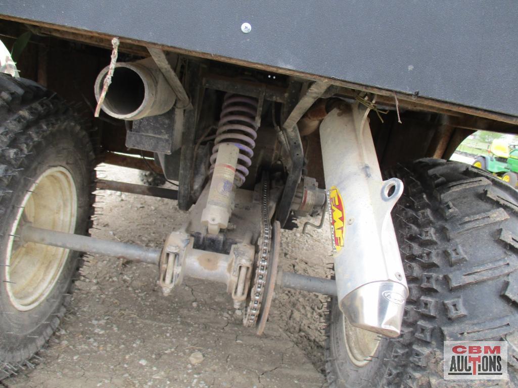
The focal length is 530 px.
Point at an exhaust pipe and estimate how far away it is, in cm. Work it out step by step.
Pixel: (361, 224)
Endpoints: (343, 104), (382, 334)
Span in pixels = sqrt((382 - 343)^2 + (334 - 104)^2) = 233 px
Physical span: about 37.7 cm
Distance from the camera = focal length * physical span / span in pixels = 530 * 37.7 / 233 = 85.8 cm
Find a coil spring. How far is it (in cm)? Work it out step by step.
Pixel: (237, 131)
Endpoints: (236, 185), (238, 95)
Span in pixels = sqrt((238 - 236)^2 + (185 - 95)^2) = 90 px
Physical span: about 19.9 cm
Distance from the camera = focal length * physical span / span in pixels = 530 * 19.9 / 90 = 117.2 cm
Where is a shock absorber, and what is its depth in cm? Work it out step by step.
Pixel: (230, 158)
Endpoints: (213, 233), (244, 96)
Span in pixels = sqrt((244 - 213)^2 + (233 - 96)^2) = 140 px
Physical span: about 30.8 cm
Distance from the camera = focal length * physical span / span in pixels = 530 * 30.8 / 140 = 116.6 cm
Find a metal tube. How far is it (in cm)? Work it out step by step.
Pixel: (90, 244)
Endpoints: (21, 232), (159, 257)
Span in pixels = sqrt((159 - 21)^2 + (257 - 232)^2) = 140 px
Physical span: about 29.8 cm
Distance from the camera = focal length * physical span / span in pixels = 530 * 29.8 / 140 = 112.8 cm
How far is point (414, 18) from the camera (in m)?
0.765
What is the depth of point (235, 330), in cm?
144.3
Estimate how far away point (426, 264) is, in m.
0.973
